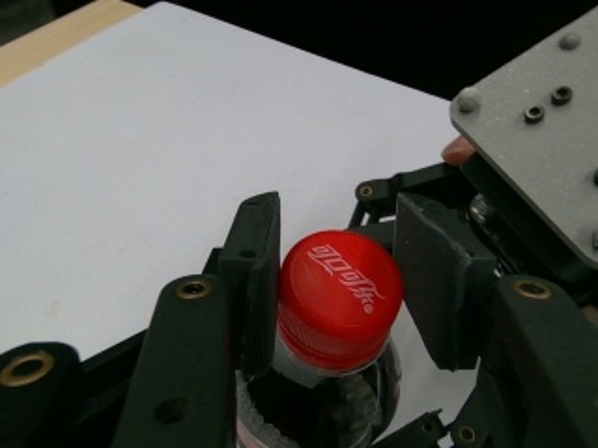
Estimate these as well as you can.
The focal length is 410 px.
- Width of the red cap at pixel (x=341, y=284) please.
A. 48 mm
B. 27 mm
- B
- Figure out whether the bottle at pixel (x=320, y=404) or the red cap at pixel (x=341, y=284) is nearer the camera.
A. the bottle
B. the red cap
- B
